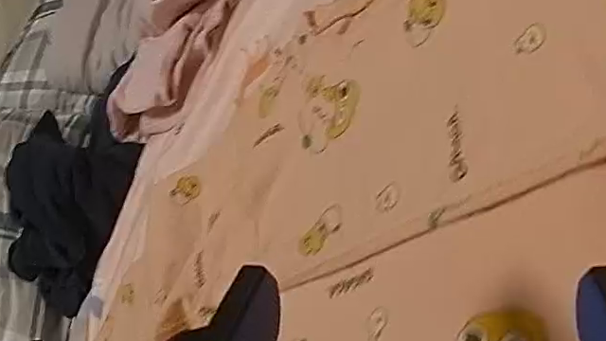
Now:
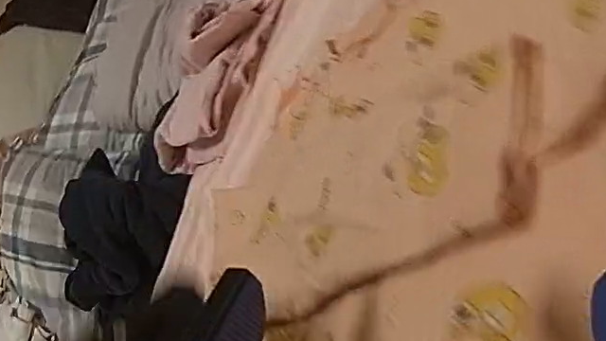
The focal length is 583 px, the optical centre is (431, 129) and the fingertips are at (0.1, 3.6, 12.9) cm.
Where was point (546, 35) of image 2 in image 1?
[576, 27]
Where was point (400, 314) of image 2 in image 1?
[385, 326]
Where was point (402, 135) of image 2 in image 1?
[394, 123]
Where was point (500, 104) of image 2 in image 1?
[515, 99]
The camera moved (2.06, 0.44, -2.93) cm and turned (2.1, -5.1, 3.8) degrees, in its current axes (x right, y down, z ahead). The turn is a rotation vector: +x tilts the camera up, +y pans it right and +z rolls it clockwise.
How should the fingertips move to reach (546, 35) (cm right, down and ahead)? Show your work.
Match in image 1: (576, 27)
Lens distortion: small
Without the rotation = (576, 27) rotated by (-2.1, 5.1, -3.8) degrees = (625, 35)
Disparity in x = 625 - 546 = 79 px
Pixels from centre = 625 - 431 = 194 px
Depth = (focal length * move right - pixels from centre * move ahead) / disparity = (583 * 2.06 - 194 * (-2.93)) / 79 = (1200.98 - (-568.42)) / 79 = 1769.4 / 79 = 22.4 cm
Right of the camera = (x - centre x) * depth / focal length = (546 - 431) * 22.4 / 583 = 4.4 cm
Down from the camera = (y - centre y) * depth / focal length = (35 - 129) * 22.4 / 583 = -3.6 cm
Offset = (right, down, depth) - fingertips = (4.4, -3.6, 22.4) - (0.1, 3.6, 12.9) = (4.3, -7.2, 9.5) cm
Between the fingers? no
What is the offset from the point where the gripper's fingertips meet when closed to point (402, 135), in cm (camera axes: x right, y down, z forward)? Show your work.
Match in image 1: (394, 123)
Lens distortion: small
Without the rotation = (394, 123) rotated by (-2.1, 5.1, -3.8) degrees = (446, 145)
Disparity in x = 446 - 402 = 44 px
Pixels from centre = 446 - 431 = 15 px
Depth = (focal length * move right - pixels from centre * move ahead) / disparity = (583 * 2.06 - 15 * (-2.93)) / 44 = (1200.98 - (-43.95)) / 44 = 1244.93 / 44 = 28.3 cm
Right of the camera = (x - centre x) * depth / focal length = (402 - 431) * 28.3 / 583 = -1.4 cm
Down from the camera = (y - centre y) * depth / focal length = (135 - 129) * 28.3 / 583 = 0.3 cm
Offset = (right, down, depth) - fingertips = (-1.4, 0.3, 28.3) - (0.1, 3.6, 12.9) = (-1.5, -3.3, 15.4) cm
Between the fingers? no
